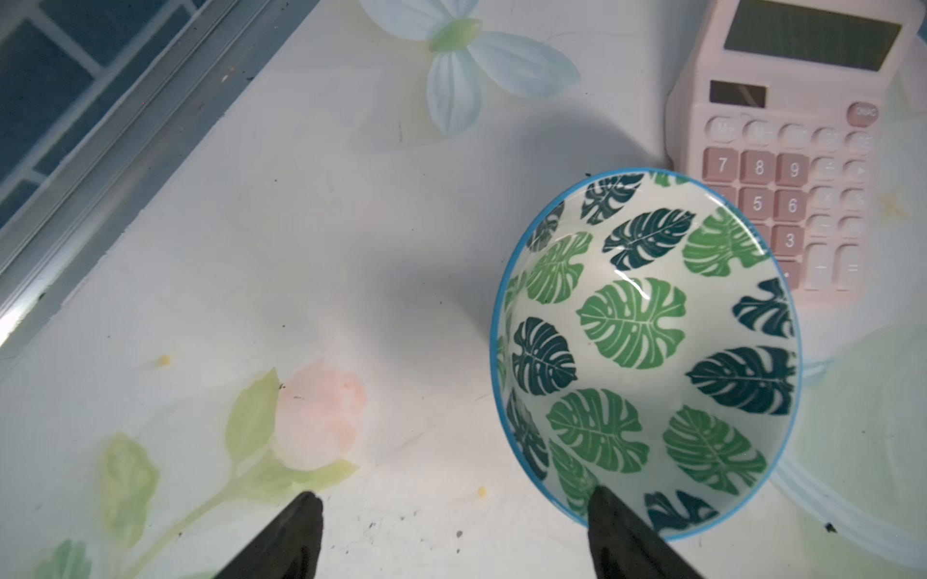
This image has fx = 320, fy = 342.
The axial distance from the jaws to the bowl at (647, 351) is 71 millimetres.
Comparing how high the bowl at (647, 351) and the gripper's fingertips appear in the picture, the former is higher.
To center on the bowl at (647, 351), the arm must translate right.
